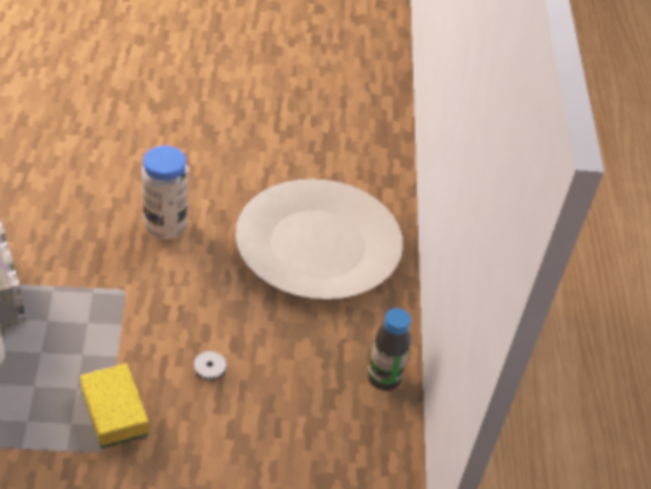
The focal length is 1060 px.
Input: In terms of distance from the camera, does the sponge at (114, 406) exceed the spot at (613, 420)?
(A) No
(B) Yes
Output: A
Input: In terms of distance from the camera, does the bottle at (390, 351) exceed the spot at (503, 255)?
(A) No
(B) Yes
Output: B
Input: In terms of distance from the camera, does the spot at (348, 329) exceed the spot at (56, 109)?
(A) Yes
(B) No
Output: B
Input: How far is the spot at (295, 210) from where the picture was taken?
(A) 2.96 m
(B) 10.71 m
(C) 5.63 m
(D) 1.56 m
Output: D
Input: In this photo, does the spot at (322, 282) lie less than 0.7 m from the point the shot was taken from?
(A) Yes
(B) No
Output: B
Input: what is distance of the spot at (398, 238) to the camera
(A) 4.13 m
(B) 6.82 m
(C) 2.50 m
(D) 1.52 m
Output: D
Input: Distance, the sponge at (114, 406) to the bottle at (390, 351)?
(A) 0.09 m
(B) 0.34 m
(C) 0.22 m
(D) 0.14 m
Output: B
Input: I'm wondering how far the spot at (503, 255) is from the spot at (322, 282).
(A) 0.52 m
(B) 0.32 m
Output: A
